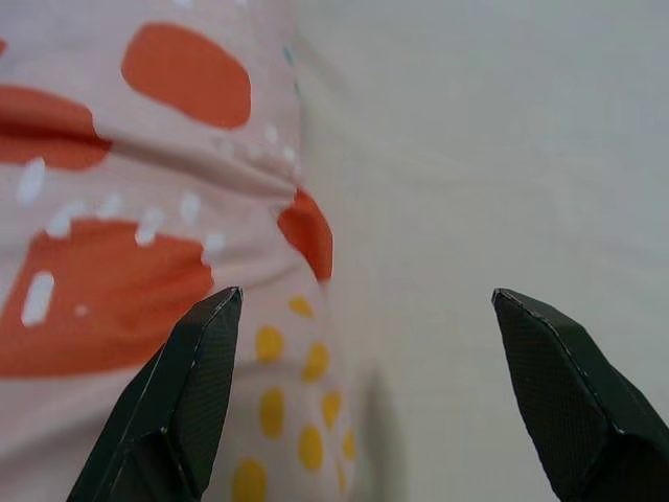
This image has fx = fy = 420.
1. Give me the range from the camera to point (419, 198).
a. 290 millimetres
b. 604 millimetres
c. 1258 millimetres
a
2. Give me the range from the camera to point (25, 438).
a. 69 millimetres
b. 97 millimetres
b
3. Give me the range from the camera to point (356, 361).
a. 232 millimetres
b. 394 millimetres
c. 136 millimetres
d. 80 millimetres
a
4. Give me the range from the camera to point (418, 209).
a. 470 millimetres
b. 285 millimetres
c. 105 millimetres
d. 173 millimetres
b
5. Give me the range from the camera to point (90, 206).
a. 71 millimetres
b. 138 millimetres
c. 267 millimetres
b
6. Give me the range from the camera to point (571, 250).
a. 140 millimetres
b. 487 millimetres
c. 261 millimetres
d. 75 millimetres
c
